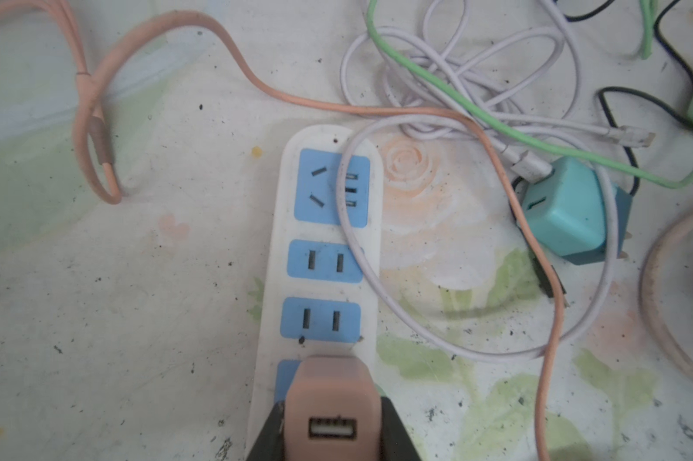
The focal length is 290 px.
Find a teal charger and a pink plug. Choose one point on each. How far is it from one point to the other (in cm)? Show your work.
Teal charger: pixel (566, 216), depth ≈ 15.0 cm
Pink plug: pixel (331, 434), depth ≈ 7.7 cm
Difference in the image plane ≈ 13.5 cm
Depth difference = 15.0 − 7.7 = 7.3 cm
Straight-line distance = √(difference in the image plane² + depth difference²) = √(13.5² + 7.3²) = 15.3 cm
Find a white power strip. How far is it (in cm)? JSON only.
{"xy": [365, 291], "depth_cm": 13.1}
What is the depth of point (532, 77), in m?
0.17
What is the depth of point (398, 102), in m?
0.18
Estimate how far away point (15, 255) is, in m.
0.14
